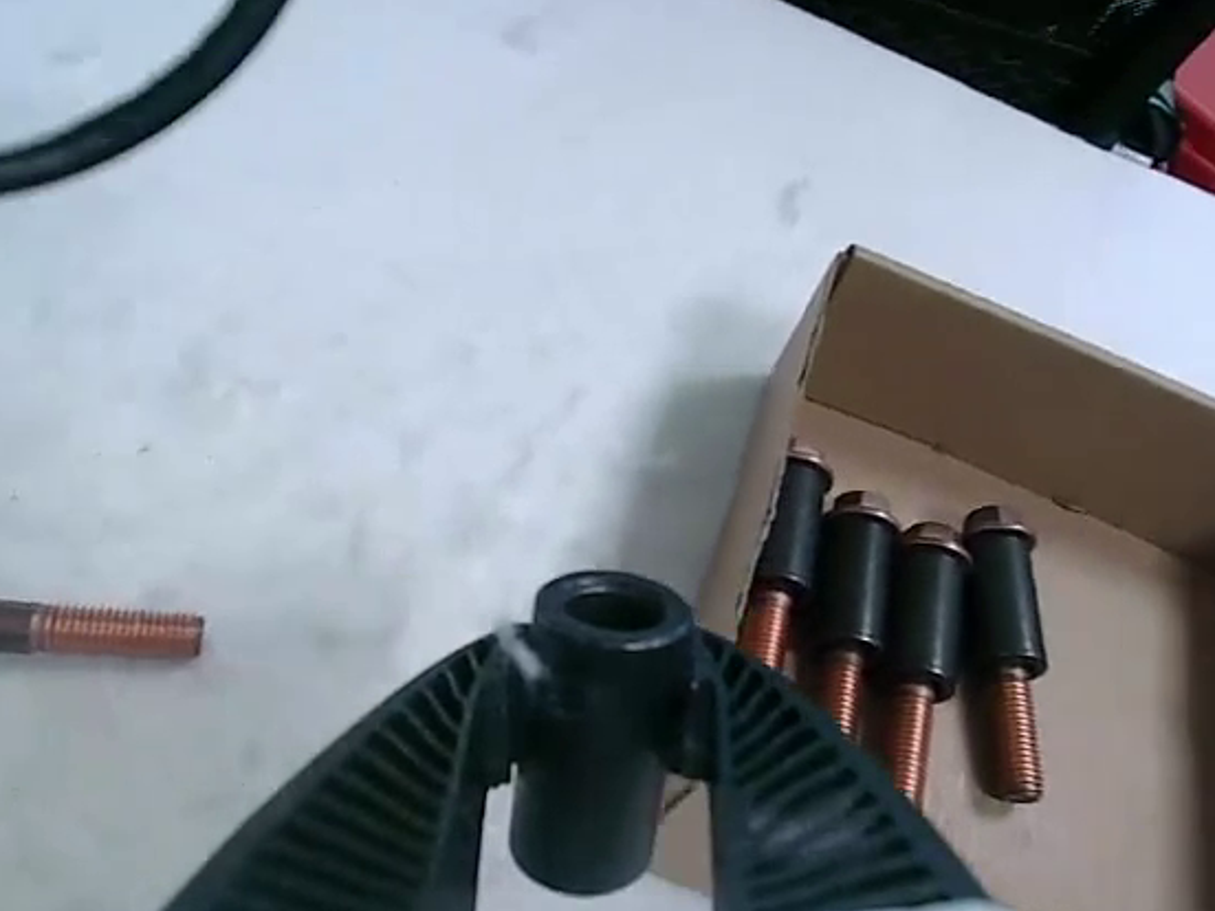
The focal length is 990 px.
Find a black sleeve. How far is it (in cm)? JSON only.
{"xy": [590, 780], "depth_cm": 12.6}
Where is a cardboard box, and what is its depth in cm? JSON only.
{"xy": [1026, 386], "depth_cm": 25.7}
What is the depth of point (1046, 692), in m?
0.247
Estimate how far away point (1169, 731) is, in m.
0.251
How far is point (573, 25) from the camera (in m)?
0.355
